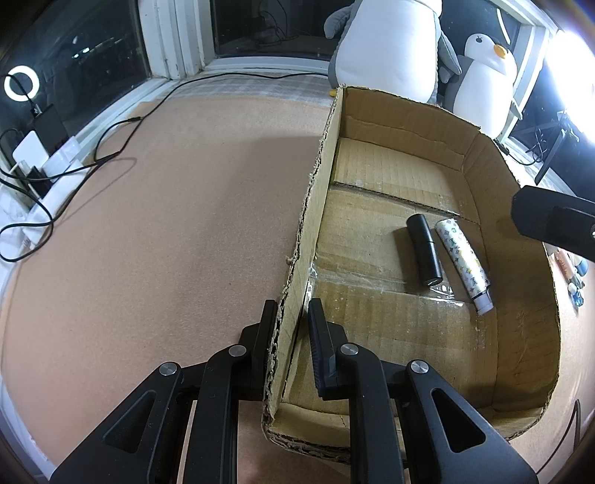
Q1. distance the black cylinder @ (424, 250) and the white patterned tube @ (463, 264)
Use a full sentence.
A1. In the real scene, the black cylinder @ (424, 250) and the white patterned tube @ (463, 264) are separated by 1.5 inches, point to point.

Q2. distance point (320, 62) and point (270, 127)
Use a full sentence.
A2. In the real scene, point (320, 62) and point (270, 127) are separated by 10.8 inches, point to point.

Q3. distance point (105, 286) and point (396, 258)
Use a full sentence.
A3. In the real scene, point (105, 286) and point (396, 258) are separated by 8.8 inches, point to point.

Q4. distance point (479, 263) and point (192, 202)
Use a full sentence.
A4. In the real scene, point (479, 263) and point (192, 202) are separated by 9.4 inches, point to point.

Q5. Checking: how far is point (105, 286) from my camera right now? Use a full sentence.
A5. Relative to the camera, point (105, 286) sits at a depth of 5.3 inches.

